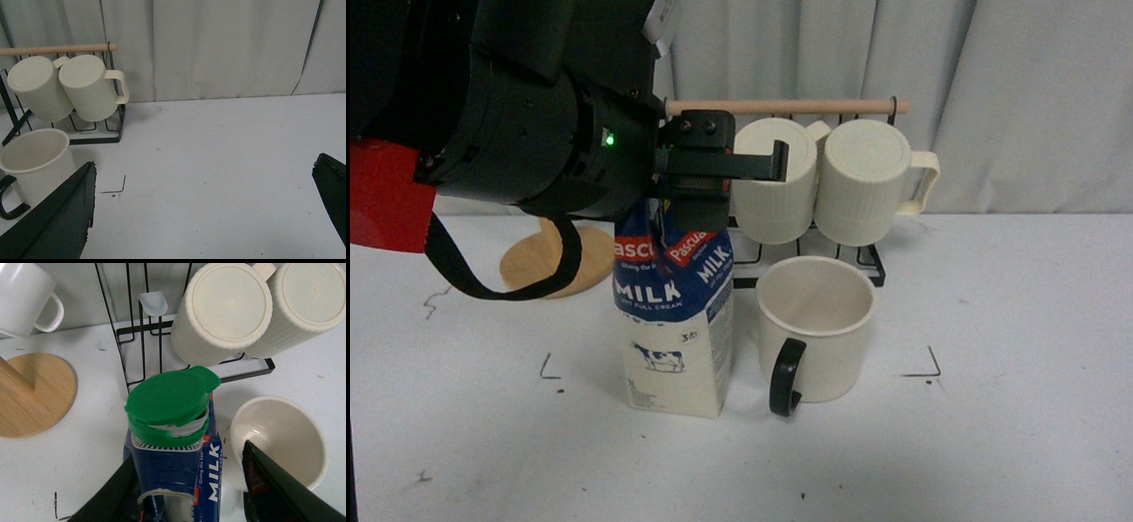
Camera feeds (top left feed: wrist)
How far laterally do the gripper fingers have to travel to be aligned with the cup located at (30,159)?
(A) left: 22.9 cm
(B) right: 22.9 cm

(A) left: 22.9 cm

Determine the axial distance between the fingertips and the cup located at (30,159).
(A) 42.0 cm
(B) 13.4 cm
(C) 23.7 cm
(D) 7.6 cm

(C) 23.7 cm

